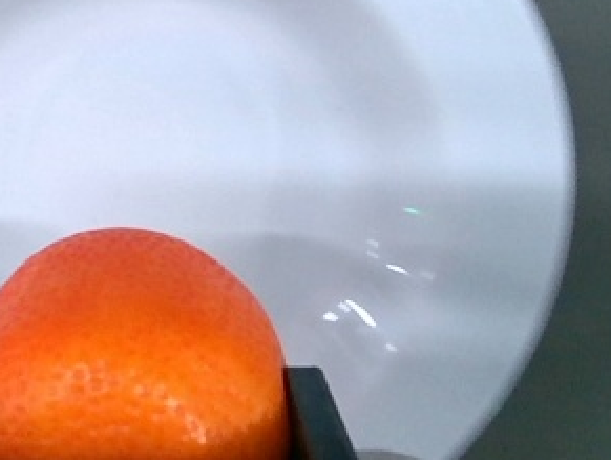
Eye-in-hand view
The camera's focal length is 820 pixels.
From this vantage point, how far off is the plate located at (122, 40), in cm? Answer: It's 20.9 centimetres away.
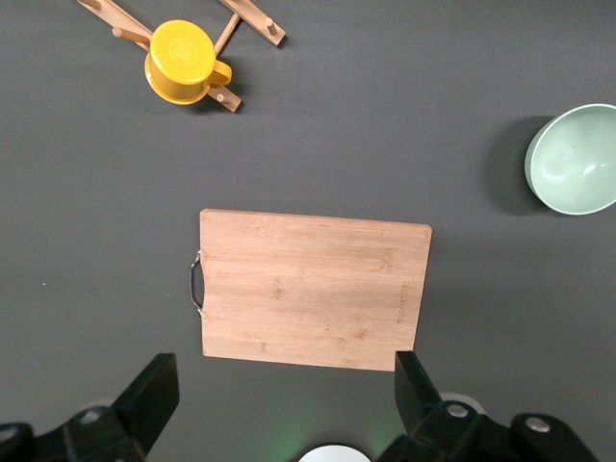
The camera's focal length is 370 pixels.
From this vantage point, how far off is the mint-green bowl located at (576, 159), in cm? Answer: It's 49.7 centimetres away.
